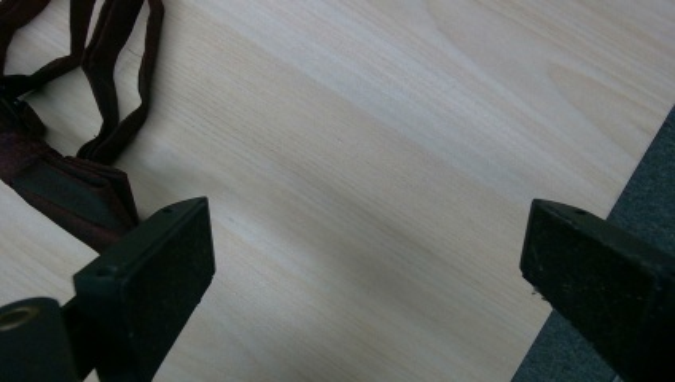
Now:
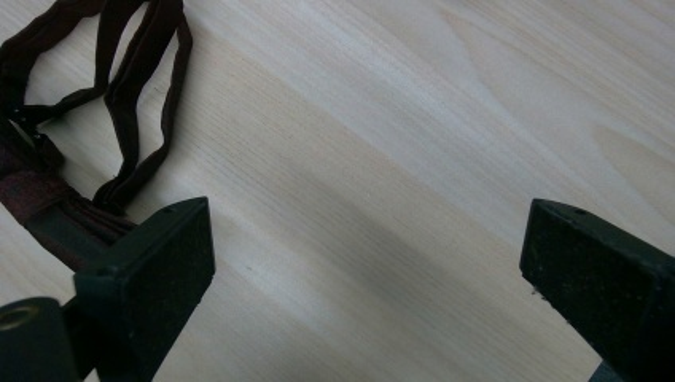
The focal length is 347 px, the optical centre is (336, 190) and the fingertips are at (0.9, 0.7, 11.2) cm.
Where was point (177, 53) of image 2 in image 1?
[149, 18]
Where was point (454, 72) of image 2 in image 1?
[413, 22]
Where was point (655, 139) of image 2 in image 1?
[603, 73]
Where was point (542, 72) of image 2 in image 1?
[495, 18]
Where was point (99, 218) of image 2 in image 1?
[82, 166]
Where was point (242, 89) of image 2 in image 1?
[215, 52]
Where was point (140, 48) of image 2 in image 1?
[113, 13]
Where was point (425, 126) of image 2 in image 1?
[390, 75]
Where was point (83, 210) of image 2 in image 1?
[66, 161]
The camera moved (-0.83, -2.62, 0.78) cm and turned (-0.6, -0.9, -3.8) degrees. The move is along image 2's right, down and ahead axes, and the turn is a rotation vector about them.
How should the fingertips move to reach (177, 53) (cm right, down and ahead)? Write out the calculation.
Same point in image 1: (149, 18)
Lens distortion: small
With the camera's turn undone = (149, 18) rotated by (0.6, 0.9, 3.8) degrees = (167, 3)
Shift in y = 3 - 53 = -50 px
Pixels from centre = 3 - 190 = -187 px
Depth = (focal length * move down - pixels from centre * move ahead) / shift = (347 * (-2.62) - (-187) * 0.78) / (-50) = (-909.14 - (-145.86)) / (-50) = -763.28 / (-50) = 15.3 cm
Right of the camera = (x - centre x) * depth / focal length = (177 - 336) * 15.3 / 347 = -7.0 cm
Down from the camera = (y - centre y) * depth / focal length = (53 - 190) * 15.3 / 347 = -6.0 cm
From the fingertips = (right, down, depth) - fingertips = (-7.0, -6.0, 15.3) - (0.9, 0.7, 11.2) = (-7.9, -6.7, 4.1) cm
Between the fingers? no
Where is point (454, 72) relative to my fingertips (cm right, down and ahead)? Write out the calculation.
Same point in image 1: (413, 22)
Lens distortion: small
With the camera's turn undone = (413, 22) rotated by (0.6, 0.9, 3.8) degrees = (430, 23)
Shift in y = 23 - 72 = -49 px
Pixels from centre = 23 - 190 = -167 px
Depth = (focal length * move down - pixels from centre * move ahead) / shift = (347 * (-2.62) - (-167) * 0.78) / (-49) = (-909.14 - (-130.26)) / (-49) = -778.88 / (-49) = 15.9 cm
Right of the camera = (x - centre x) * depth / focal length = (454 - 336) * 15.9 / 347 = 5.4 cm
Down from the camera = (y - centre y) * depth / focal length = (72 - 190) * 15.9 / 347 = -5.4 cm
From the fingertips = (right, down, depth) - fingertips = (5.4, -5.4, 15.9) - (0.9, 0.7, 11.2) = (4.5, -6.1, 4.7) cm
Between the fingers? no
